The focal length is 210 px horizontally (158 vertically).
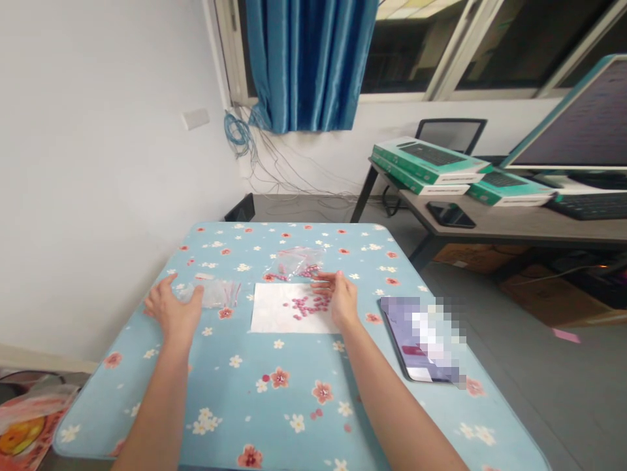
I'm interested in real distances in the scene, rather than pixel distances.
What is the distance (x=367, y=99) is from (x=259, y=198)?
135.1 centimetres

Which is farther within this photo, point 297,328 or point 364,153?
point 364,153

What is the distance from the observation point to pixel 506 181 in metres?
0.804

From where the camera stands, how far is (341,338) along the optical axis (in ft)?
1.228

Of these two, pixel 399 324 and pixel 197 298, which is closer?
pixel 197 298

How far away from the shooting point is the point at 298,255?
1.712 feet

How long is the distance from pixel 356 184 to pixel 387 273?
189.1 cm

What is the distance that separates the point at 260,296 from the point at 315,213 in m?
1.631

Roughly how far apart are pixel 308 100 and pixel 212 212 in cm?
125.2

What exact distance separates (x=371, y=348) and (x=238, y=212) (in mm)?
1261

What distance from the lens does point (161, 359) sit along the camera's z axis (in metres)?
0.245

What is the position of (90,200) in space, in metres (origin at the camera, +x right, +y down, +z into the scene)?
(-0.686, -0.145, 0.527)

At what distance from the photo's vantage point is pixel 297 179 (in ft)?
7.061

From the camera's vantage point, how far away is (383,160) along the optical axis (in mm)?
1015

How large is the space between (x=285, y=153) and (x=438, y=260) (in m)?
1.671

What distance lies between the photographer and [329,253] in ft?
1.842

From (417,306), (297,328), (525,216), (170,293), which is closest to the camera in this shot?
(170,293)

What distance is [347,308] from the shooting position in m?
0.367

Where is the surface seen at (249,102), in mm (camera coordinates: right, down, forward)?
(-507, -1387, 1584)

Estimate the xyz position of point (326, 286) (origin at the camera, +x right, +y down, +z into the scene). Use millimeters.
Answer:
(23, 138, 437)

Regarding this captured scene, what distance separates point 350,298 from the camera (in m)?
0.381

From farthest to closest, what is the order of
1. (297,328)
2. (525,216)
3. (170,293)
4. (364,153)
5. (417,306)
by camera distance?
(364,153), (525,216), (417,306), (297,328), (170,293)
